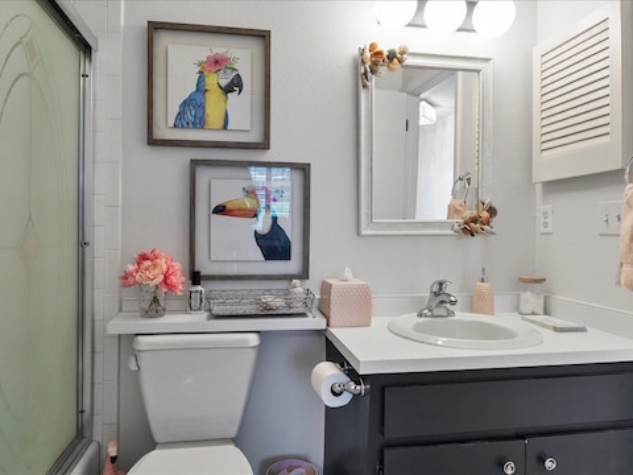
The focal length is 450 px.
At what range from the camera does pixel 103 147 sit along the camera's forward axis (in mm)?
1562

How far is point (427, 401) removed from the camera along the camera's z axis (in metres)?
1.21

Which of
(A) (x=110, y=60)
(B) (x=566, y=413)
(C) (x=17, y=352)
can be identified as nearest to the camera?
(C) (x=17, y=352)

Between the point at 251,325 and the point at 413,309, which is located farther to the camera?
the point at 413,309

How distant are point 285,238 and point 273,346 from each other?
40 centimetres

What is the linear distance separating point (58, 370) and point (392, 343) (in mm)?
1004

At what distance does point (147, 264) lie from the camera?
1.46 metres

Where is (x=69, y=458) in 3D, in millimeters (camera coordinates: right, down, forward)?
(-764, 682, 1394)

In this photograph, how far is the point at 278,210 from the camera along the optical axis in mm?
1679

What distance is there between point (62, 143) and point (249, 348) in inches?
33.7

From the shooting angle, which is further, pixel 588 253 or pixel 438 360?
pixel 588 253

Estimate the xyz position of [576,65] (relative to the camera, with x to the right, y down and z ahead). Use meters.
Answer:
(0.90, -0.59, 1.58)

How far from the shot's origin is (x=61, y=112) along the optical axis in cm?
135

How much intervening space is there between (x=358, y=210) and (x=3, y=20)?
1.19 m

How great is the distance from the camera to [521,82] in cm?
186

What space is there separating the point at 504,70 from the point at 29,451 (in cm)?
205

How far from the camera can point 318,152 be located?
1.71 m

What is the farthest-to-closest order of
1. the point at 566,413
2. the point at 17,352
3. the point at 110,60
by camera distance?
1. the point at 110,60
2. the point at 566,413
3. the point at 17,352

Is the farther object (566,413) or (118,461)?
(118,461)

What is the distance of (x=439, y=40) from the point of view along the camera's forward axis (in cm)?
180

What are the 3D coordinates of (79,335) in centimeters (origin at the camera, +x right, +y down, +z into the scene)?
(-80, 33, 153)

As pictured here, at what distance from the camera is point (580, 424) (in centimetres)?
130

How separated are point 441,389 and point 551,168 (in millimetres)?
981
